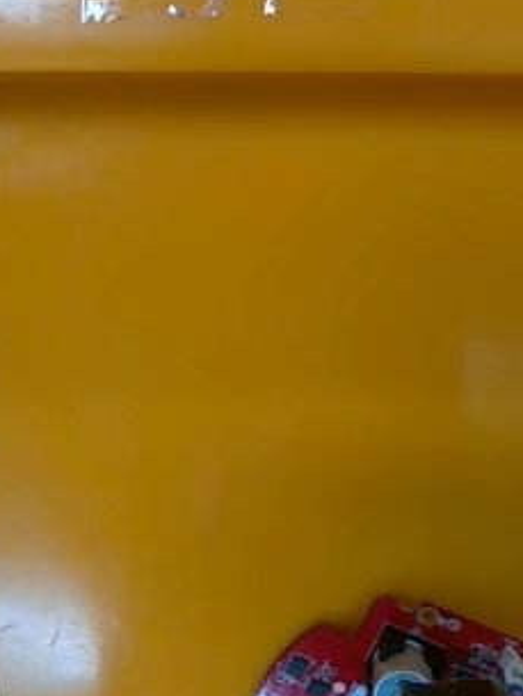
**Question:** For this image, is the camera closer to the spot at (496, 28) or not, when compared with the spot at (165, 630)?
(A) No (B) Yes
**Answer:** B

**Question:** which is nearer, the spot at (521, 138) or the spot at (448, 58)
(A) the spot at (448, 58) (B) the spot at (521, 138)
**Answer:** A

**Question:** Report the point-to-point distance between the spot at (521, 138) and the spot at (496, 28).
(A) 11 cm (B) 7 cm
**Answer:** B

